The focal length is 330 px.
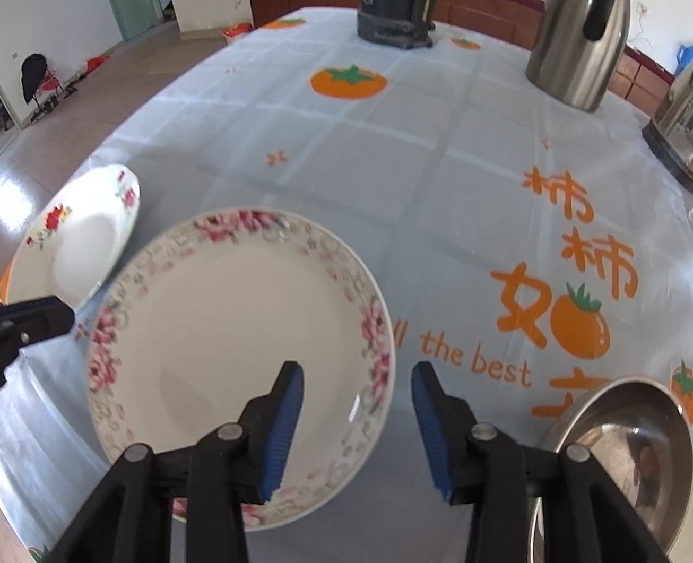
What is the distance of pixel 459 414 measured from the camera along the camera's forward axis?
0.082m

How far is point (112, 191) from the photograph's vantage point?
0.778 ft

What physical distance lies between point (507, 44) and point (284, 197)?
567 millimetres

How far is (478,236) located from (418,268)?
55mm

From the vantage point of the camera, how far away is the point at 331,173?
0.252m

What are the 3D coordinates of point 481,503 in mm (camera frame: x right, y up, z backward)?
(27, -45, -51)

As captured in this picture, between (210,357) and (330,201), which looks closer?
(210,357)

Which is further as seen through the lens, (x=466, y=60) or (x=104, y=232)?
(x=466, y=60)

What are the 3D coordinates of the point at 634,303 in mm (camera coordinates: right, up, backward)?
(236, -16, -188)

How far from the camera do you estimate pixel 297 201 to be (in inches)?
9.38

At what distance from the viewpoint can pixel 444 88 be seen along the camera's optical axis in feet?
1.072

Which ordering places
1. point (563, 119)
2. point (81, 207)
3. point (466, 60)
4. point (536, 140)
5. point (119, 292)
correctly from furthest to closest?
point (466, 60) → point (563, 119) → point (536, 140) → point (81, 207) → point (119, 292)

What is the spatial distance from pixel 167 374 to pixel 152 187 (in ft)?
0.606

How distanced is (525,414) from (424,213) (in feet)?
0.505

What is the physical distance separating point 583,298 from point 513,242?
2.76 inches

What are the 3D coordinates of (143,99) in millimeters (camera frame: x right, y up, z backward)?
(-1711, 1535, -2019)

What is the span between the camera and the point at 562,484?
0.052 m

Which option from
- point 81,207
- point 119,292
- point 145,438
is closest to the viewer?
point 145,438

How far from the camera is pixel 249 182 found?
0.251 meters

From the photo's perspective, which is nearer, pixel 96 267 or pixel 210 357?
pixel 210 357

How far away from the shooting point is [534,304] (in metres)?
0.192

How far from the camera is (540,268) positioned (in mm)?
206

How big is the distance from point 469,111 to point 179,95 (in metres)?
0.375
